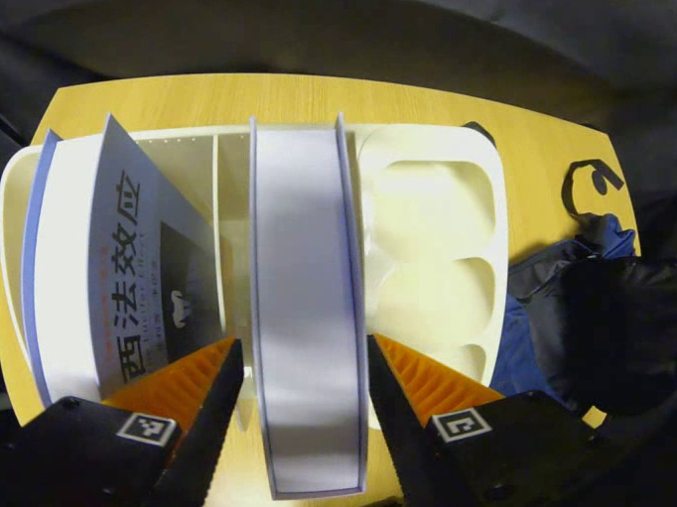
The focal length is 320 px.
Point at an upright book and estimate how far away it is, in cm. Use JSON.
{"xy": [308, 297], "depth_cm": 10.0}
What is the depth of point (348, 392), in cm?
9.1
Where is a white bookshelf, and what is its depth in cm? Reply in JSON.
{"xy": [437, 247], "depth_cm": 17.1}
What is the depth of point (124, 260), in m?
0.114
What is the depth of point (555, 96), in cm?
38.2
